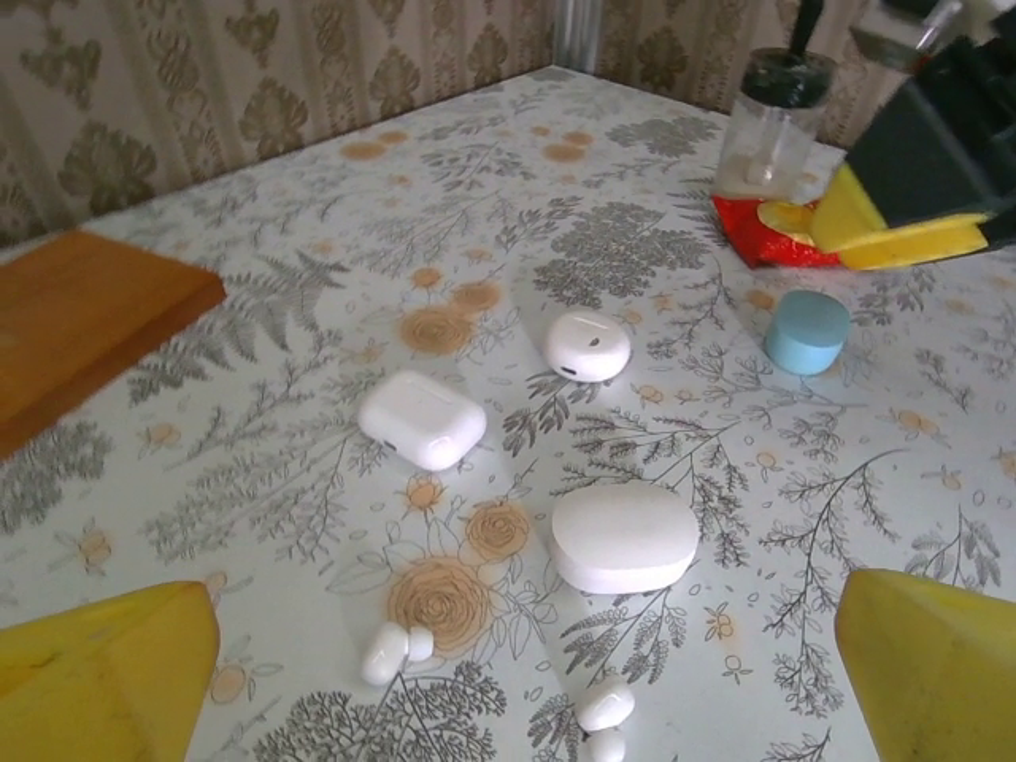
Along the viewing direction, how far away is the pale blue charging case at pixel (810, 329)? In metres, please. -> 0.345 metres
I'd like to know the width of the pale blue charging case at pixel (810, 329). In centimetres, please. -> 3.8 centimetres
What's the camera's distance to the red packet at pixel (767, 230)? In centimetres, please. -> 43.5 centimetres
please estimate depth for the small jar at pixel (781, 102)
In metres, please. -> 0.436 metres
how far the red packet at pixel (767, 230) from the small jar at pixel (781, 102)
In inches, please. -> 3.7 inches
